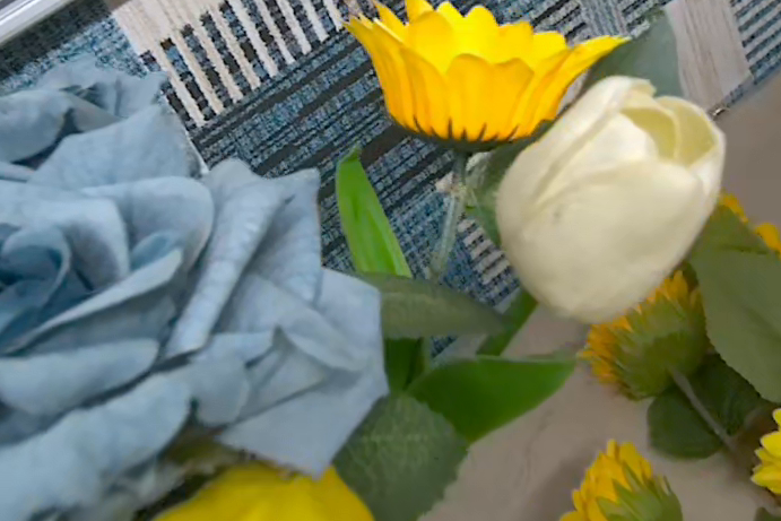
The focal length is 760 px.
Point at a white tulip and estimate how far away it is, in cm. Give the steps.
Pixel: (605, 201)
Opposite edges: (523, 285), (700, 108)
Span in the image = √((700 - 523)² + (285 - 108)²) = 250 px
True span ≈ 4.5 cm
Depth = focal length · true span / span in the image = 760 · 4.5 / 250 = 13.7 cm
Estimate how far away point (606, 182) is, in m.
0.137
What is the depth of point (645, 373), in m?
0.475
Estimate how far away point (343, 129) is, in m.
0.561
